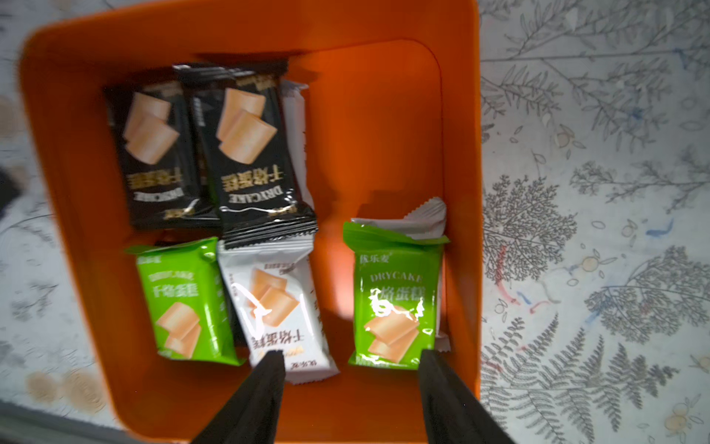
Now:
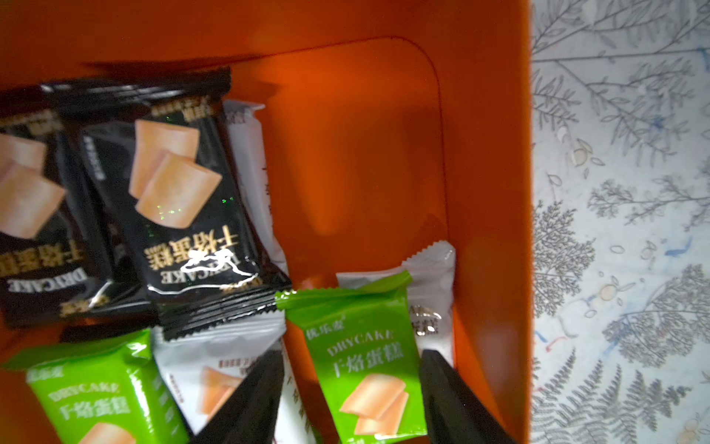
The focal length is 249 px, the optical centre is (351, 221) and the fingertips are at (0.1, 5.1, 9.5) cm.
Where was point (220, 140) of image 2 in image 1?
[278, 105]
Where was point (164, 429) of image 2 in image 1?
[218, 315]
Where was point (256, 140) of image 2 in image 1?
[300, 110]
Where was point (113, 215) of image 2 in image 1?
[204, 153]
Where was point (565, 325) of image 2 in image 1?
[548, 290]
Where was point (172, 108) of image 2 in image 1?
[250, 81]
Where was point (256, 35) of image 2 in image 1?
[304, 36]
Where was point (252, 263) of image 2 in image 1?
[290, 195]
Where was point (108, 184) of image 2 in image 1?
[206, 129]
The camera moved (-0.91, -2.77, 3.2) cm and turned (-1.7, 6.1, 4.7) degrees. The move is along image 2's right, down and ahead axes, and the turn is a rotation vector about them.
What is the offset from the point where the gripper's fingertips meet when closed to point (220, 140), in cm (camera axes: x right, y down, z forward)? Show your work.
Same point in image 1: (278, 105)
Lens distortion: small, but non-square pixels can throw off triangulation
Depth by eye ≈ 8.2 cm
Right of the camera ≈ -4.3 cm
Down from the camera ≈ -2.5 cm
Offset = (right, down, depth) − fingertips = (-4.3, -2.5, 8.2) − (0.1, 5.1, 9.5) = (-4.4, -7.6, -1.3) cm
Between the fingers? no
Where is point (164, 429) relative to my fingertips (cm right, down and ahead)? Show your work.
Same point in image 1: (218, 315)
Lens distortion: small
Without the rotation = (218, 315) rotated by (1.7, -6.1, -4.7) degrees = (192, 325)
Disparity in y = 325 − 429 = -104 px
Pixels from centre = 325 − 221 = 104 px
Depth = (focal length × move down − pixels from centre × move ahead) ÷ disparity = (249 × (-2.77) − 104 × 3.2) ÷ (-104) = (-689.73 − 332.8) ÷ (-104) = -1022.53 ÷ (-104) = 9.8 cm
Right of the camera ≈ -7.4 cm
Down from the camera ≈ 7.6 cm
Offset = (right, down, depth) − fingertips = (-7.4, 7.6, 9.8) − (0.1, 5.1, 9.5) = (-7.5, 2.5, 0.3) cm
Between the fingers? no
